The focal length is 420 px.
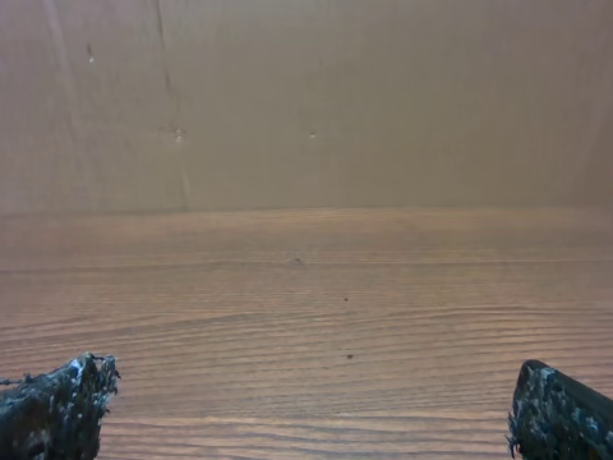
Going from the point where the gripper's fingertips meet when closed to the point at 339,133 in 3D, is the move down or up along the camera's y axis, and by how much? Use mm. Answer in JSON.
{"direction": "up", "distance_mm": 171}

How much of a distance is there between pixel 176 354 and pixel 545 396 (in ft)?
1.079

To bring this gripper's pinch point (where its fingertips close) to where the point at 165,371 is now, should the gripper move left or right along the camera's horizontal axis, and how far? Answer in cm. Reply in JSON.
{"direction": "left", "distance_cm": 11.8}

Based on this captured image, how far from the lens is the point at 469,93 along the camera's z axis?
0.561 metres

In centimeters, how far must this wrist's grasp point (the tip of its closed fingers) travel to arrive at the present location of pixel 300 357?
26.6

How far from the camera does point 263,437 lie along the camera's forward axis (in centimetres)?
28.4

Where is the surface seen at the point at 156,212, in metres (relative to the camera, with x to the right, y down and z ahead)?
(-0.228, -0.026, 0.638)

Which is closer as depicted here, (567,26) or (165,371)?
(165,371)

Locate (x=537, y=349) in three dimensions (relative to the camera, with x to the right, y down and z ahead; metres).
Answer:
(0.197, 0.102, 0.347)

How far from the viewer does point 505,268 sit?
1.518 feet

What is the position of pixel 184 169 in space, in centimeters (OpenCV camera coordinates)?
(-17.9, -8.9, 61.5)

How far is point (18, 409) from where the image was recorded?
0.068 meters

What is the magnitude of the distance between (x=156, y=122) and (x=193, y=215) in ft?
0.464

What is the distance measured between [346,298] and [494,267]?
181 mm

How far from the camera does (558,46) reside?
53.1 centimetres

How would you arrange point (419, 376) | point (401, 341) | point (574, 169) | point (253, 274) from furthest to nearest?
point (574, 169)
point (253, 274)
point (401, 341)
point (419, 376)

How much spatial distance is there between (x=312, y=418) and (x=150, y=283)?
253 mm

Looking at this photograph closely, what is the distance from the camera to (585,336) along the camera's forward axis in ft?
1.179

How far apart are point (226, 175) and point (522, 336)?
0.438 meters

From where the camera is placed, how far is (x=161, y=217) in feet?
2.023

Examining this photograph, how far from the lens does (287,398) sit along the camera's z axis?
0.314 meters

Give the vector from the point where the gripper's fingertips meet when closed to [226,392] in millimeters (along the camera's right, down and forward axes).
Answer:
(-63, 91, 225)

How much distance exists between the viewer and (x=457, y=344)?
35.7 centimetres

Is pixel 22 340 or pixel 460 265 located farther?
pixel 460 265

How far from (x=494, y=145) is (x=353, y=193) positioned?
0.710 ft

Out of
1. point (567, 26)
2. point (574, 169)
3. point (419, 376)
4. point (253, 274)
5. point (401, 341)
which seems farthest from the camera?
point (574, 169)
